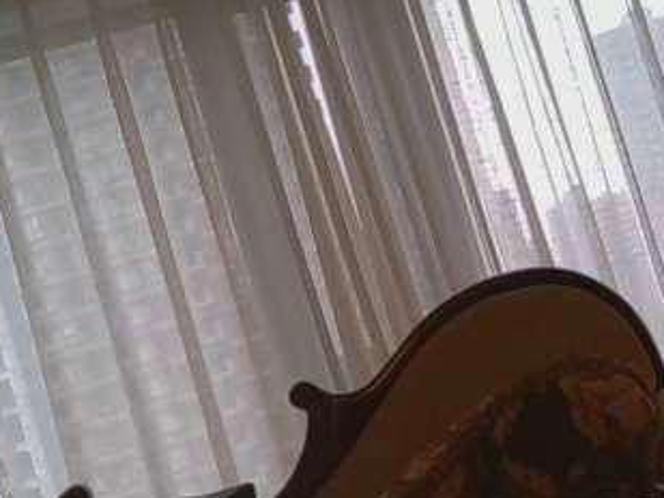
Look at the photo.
What distance is the spot at (291, 48) from the camera at? In m, please. A rough figure will do. Number only.
2.6
Where along the depth axis is the spot at (181, 333), counting from the camera? In m, please. A rough figure will do. Number only.
2.5
Tell me the distance between the camera and the spot at (213, 389). In m, please. A rough figure will do. Number only.
2.5
How far from the camera would you say the spot at (175, 24) is? In m, please. A rough figure will do. Number only.
2.6
Depth estimate for the spot at (46, 335), please. In m, please. A rough figure will do. Number only.
2.5
